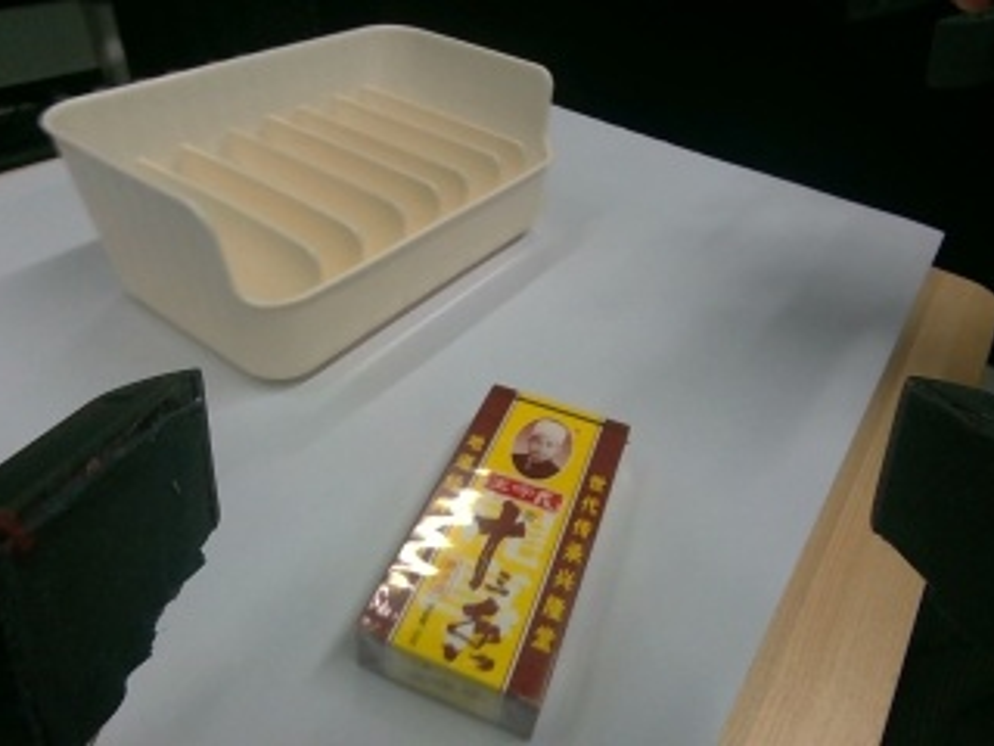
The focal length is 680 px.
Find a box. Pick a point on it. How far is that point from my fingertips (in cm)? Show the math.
Where the fingertips would meet: pixel (541, 385), depth ≈ 11.2 cm
Box: pixel (464, 613), depth ≈ 20.4 cm
Forward = object depth − fingertip depth = 20.4 − 11.2 = 9.2 cm
Right of the fingertips ≈ -1.5 cm
Down from the fingertips ≈ 7.1 cm
Total distance = √(forward² + right² + down²) = √(9.2² + (-1.5)² + 7.1²) = 11.7 cm
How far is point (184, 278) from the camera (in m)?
0.28
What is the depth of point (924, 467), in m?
0.08
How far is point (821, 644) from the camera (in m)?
0.23
